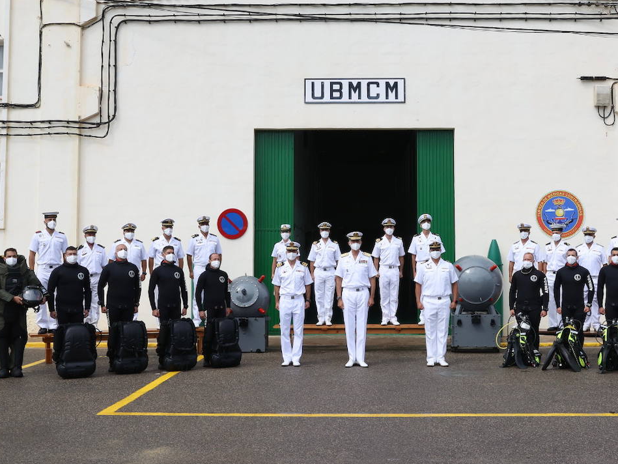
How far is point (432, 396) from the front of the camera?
9.32 m

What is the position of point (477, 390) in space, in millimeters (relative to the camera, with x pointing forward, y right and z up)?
(9683, 2085, -1961)

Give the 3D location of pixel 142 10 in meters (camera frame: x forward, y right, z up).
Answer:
(17.05, -3.52, 4.70)

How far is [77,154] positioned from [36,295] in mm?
6144

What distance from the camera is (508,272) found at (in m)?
16.1

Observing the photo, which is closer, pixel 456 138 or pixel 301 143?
pixel 456 138

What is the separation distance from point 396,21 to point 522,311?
734cm

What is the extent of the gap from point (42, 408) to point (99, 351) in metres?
5.81

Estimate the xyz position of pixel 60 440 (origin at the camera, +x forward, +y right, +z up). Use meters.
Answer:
(7.34, -2.24, -1.89)

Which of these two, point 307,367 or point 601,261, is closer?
point 307,367

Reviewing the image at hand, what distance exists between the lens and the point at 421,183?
16864mm

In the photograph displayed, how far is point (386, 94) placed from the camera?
54.3 feet

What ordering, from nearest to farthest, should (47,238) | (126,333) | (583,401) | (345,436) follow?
(345,436)
(583,401)
(126,333)
(47,238)

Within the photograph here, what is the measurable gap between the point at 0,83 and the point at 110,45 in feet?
8.77

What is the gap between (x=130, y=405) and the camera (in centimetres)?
902

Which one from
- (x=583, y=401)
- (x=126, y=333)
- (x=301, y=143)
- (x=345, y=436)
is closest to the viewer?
(x=345, y=436)

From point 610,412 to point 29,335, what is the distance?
10991mm

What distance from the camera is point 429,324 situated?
12.2 metres

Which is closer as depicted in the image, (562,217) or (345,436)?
(345,436)

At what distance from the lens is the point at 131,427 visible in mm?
7825

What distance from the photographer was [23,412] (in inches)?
345

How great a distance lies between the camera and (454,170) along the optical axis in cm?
1654

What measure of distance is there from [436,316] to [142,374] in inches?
177
